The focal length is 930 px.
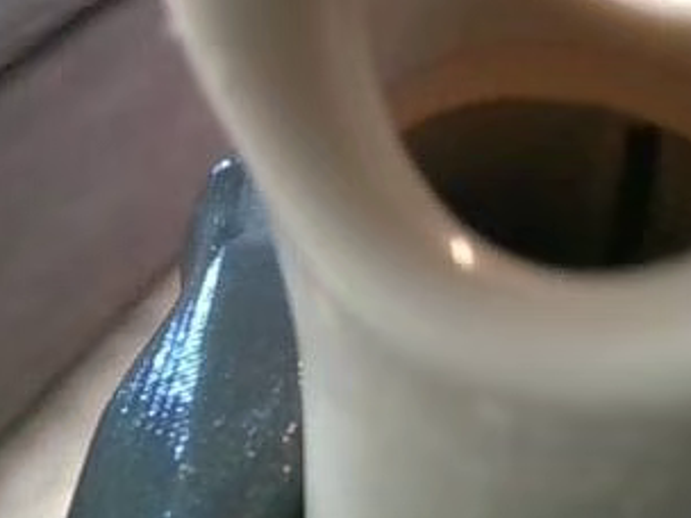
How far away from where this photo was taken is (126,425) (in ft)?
0.205

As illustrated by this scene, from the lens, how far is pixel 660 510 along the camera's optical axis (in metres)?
0.051

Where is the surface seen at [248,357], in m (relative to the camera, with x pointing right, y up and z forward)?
(-0.007, -0.007, 0.064)

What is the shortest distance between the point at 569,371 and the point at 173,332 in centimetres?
3.2

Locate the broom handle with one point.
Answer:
[535, 180]

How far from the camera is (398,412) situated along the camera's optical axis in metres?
0.050

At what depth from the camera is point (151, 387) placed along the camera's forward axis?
0.063 m

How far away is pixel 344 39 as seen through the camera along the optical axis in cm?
5.1

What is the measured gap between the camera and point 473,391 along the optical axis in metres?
0.047

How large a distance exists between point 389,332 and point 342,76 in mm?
15

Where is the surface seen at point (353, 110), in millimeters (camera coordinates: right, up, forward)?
(0, 8, 51)

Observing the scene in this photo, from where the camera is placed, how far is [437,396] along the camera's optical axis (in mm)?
48

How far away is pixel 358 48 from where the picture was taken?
2.06 inches
